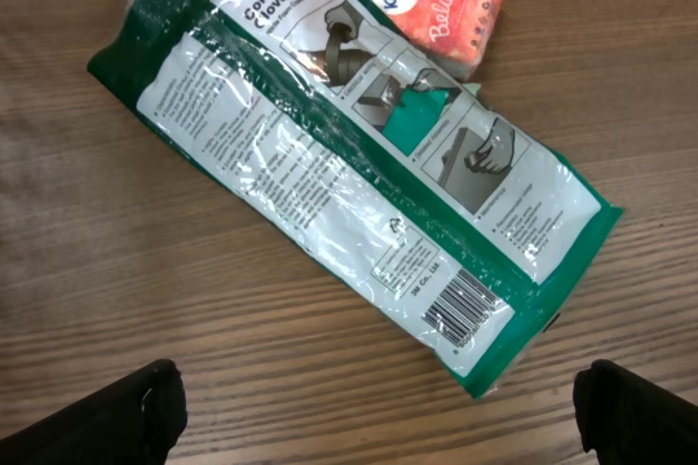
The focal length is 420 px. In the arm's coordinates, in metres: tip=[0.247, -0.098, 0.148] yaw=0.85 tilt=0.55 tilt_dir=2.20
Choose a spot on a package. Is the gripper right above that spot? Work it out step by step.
Package: pixel (450, 217)
Where the gripper would land: (349, 309)
Gap right in the picture ≈ 0.051 m
Gap up in the picture ≈ 0.053 m
Picture right, in the arm's axes = (cos(yaw), sin(yaw)) = (cos(0.85), sin(0.85)) = (0.660, 0.751)
Picture up, in the arm's axes = (-sin(yaw), cos(yaw)) = (-0.751, 0.660)
Move = gap right · picture right + gap up · picture up = 0.051 · (0.660, 0.751) + 0.053 · (-0.751, 0.660) = (-0.006, 0.073) m
Goal = tip + move = (0.247, -0.098) + (-0.006, 0.073) = (0.241, -0.025) m
Length of the move = √((-0.006)² + 0.073²) = 0.073 m
Lined up (within 0.02 m)? 0.073 ≥ 0.02, so no
